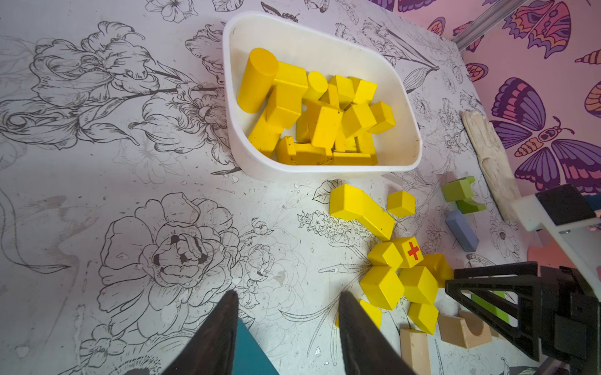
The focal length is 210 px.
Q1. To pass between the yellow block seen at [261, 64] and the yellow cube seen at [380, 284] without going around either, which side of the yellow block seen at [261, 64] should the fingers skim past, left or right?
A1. right

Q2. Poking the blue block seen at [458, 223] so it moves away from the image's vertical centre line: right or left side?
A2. left

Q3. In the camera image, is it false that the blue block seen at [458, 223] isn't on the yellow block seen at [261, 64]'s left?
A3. no

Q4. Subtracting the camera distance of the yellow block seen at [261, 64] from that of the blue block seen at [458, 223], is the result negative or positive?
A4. positive

